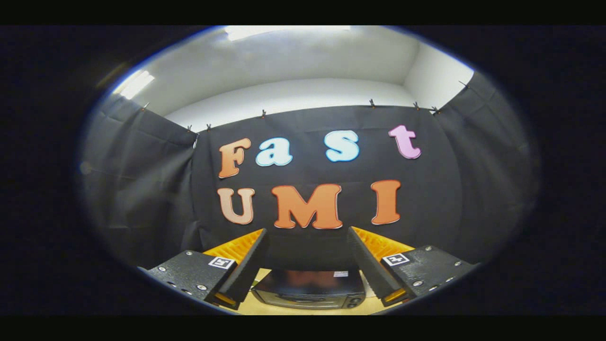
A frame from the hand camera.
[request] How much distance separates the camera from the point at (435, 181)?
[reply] 79.0 centimeters
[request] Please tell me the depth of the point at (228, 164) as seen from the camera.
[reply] 105.4 centimeters
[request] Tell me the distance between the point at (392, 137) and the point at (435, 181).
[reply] 47.2 centimeters
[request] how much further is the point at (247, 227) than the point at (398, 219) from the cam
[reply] 15.1 centimeters
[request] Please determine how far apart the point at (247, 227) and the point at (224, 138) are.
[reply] 81.9 centimeters
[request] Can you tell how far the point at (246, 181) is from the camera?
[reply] 100.4 centimeters
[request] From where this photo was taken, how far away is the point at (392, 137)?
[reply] 90.6 centimeters
